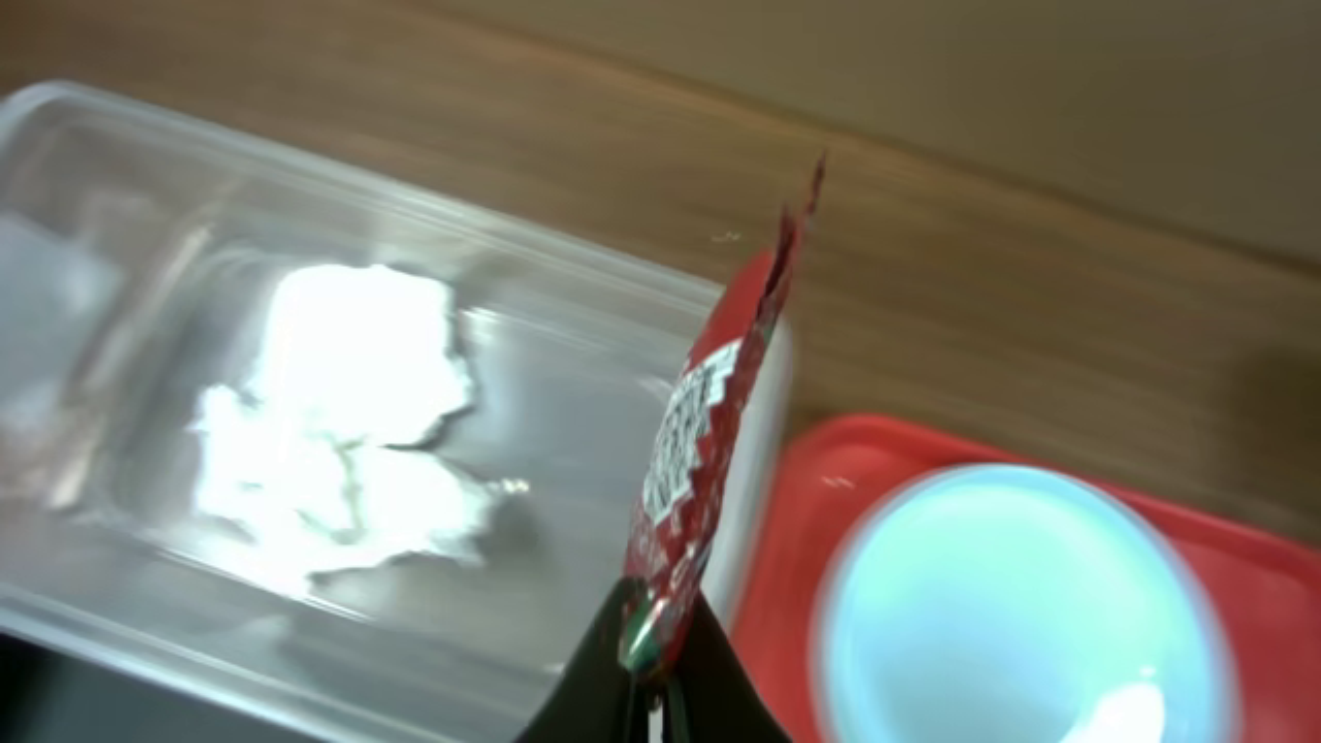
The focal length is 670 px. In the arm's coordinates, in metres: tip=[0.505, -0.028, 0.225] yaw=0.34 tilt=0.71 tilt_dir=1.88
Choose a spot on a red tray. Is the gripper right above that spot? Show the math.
Red tray: at (867, 446)
Where the gripper would land: (645, 564)
Error right in the picture ≈ 0.111 m
Error up in the picture ≈ 0.058 m
Picture right, in the arm's axes = (cos(yaw), sin(yaw)) = (cos(0.34), sin(0.34)) = (0.943, 0.333)
Picture up, in the arm's axes = (-sin(yaw), cos(yaw)) = (-0.333, 0.943)
Move = error right × picture right + error up × picture up = 0.111 × (0.943, 0.333) + 0.058 × (-0.333, 0.943) = (0.085, 0.092) m
New position = tip + move = (0.505, -0.028) + (0.085, 0.092) = (0.590, 0.064) m
Length of the move = √(0.085² + 0.092²) = 0.125 m
Lined up (within 0.02 m)? 0.125 ≥ 0.02, so no
